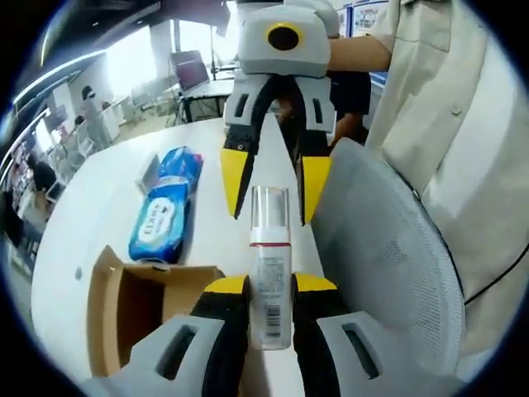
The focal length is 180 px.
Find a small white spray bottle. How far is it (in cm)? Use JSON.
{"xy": [270, 272], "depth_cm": 10.1}
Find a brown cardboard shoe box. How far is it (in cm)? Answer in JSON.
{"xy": [147, 306], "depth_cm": 18.5}
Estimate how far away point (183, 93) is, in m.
0.635
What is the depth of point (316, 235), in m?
0.352
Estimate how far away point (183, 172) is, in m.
0.375
